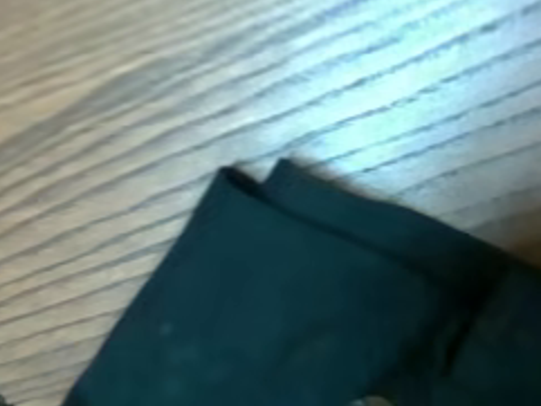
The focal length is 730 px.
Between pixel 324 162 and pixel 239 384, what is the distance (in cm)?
8.5

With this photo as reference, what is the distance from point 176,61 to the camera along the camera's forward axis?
0.883 feet

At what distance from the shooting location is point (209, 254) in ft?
0.860

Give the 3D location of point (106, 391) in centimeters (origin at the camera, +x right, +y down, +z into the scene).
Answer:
(-6.4, 7.4, 28.2)

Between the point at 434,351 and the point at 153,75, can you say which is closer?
the point at 434,351

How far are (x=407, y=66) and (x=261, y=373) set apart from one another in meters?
0.118

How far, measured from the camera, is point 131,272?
285mm

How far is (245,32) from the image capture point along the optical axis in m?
0.262

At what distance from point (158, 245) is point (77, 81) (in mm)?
72

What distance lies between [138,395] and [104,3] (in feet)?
0.497

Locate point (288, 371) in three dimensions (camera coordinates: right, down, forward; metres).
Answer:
(0.005, 0.059, 0.261)

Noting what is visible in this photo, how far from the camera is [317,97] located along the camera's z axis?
0.258m

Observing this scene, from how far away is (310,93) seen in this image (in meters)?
0.259

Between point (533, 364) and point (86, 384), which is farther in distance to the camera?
point (86, 384)

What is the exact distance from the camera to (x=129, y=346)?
0.277 meters

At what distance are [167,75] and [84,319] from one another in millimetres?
105

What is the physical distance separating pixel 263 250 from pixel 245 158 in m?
0.035

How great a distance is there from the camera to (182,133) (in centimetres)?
27.2

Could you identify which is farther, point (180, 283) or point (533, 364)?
point (180, 283)

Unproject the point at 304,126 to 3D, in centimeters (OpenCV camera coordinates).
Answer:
(1.1, -2.7, 26.0)

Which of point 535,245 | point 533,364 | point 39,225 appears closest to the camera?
point 533,364

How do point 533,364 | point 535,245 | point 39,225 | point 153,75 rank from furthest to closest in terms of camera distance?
1. point 39,225
2. point 153,75
3. point 535,245
4. point 533,364

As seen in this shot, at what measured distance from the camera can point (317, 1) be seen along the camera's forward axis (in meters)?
0.254
